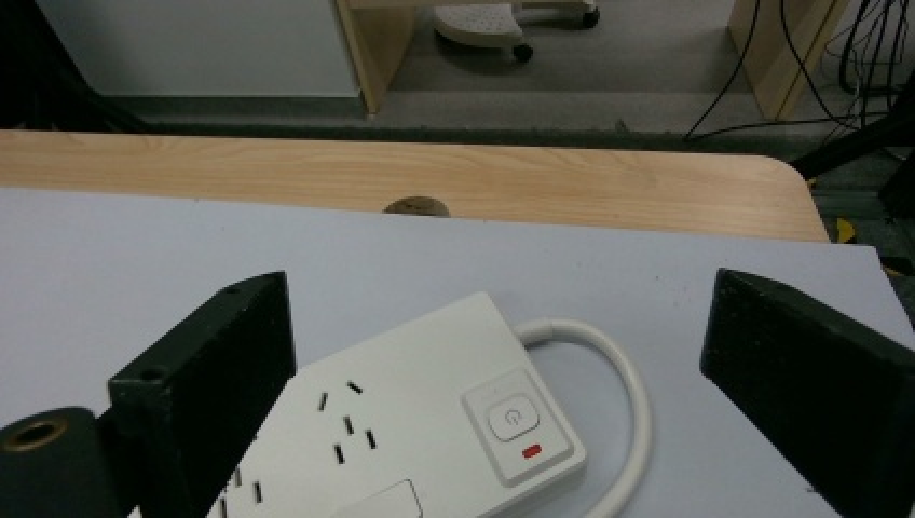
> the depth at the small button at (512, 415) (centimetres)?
17.6
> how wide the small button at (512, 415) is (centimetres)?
1.8
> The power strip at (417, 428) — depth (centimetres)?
17.8
